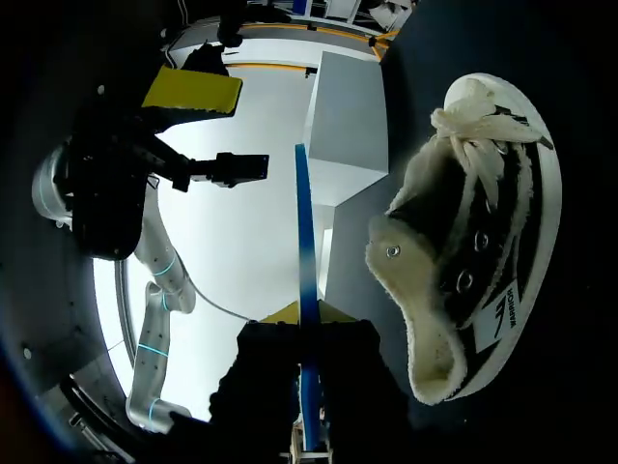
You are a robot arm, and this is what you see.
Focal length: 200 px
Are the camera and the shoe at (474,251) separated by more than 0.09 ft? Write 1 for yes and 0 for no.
1

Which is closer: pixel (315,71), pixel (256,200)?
pixel (315,71)

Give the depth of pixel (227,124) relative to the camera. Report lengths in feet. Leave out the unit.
5.0

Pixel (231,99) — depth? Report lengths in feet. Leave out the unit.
0.2

